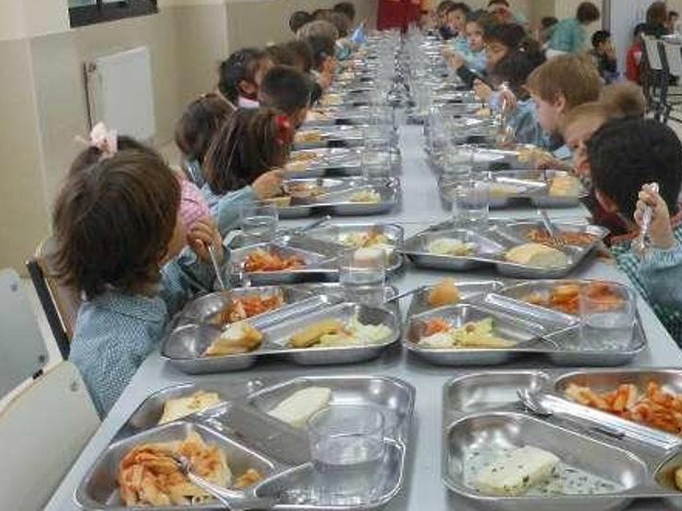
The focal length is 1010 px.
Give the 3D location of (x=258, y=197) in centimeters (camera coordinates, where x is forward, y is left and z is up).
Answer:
(279, 22, 16)

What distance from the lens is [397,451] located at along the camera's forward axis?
1.33 meters

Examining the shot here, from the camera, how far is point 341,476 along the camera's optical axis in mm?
1279

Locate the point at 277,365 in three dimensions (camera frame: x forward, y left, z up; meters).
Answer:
(1.74, 0.11, -0.19)

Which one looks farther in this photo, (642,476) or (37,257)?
(37,257)

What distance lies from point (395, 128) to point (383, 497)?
3.12 meters

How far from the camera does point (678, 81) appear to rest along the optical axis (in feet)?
29.9

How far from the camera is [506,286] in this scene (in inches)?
78.6

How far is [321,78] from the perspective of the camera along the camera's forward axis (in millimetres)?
5667

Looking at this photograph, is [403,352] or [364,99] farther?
[364,99]

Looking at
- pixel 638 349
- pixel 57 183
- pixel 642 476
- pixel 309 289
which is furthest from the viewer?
pixel 57 183

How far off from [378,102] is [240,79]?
0.66 meters

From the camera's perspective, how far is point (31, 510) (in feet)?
4.82

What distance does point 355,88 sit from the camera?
5.57m

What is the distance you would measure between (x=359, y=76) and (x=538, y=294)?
430 centimetres

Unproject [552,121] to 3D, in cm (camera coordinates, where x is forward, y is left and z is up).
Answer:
(388, -82, 52)

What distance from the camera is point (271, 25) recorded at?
9905mm

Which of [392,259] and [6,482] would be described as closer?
[6,482]

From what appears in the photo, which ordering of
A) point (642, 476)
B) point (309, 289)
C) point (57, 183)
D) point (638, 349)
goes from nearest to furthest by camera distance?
1. point (642, 476)
2. point (638, 349)
3. point (309, 289)
4. point (57, 183)

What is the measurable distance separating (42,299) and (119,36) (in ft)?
16.9

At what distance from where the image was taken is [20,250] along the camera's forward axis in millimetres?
4856

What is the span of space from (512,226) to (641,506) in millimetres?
1313

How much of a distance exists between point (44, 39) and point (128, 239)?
125 inches
